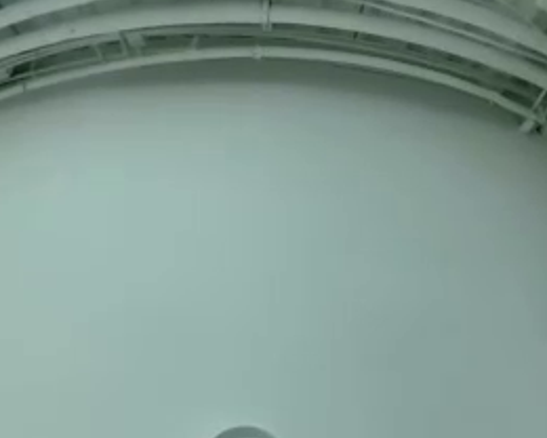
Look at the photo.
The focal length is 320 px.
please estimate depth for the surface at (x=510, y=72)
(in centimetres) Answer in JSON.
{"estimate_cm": 134.9}
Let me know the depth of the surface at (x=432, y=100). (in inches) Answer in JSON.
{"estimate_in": 63.3}
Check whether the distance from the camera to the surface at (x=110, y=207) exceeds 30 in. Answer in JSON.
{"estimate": true}
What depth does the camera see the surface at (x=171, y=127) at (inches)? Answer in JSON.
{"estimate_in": 57.8}
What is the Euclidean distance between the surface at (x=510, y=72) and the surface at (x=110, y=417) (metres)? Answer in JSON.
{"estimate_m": 2.215}
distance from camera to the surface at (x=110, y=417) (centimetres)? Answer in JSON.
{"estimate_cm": 85.2}
